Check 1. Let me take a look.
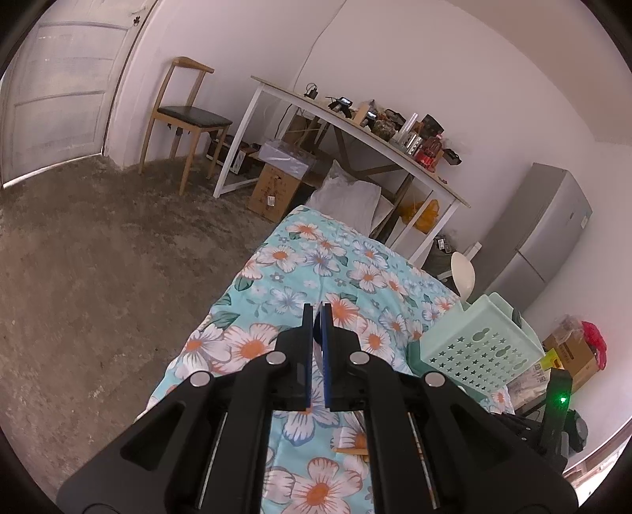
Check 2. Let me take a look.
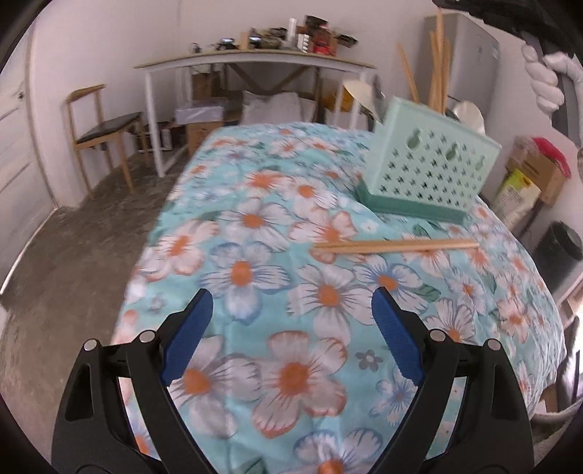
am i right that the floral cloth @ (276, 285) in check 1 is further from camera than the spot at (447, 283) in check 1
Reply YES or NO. NO
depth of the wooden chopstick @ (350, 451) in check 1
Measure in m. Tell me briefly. That's 0.15 m.
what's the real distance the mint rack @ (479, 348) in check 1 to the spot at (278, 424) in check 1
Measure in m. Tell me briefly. Best guess: 0.25 m.
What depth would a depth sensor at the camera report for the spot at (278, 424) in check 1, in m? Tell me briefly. That's 0.15 m.
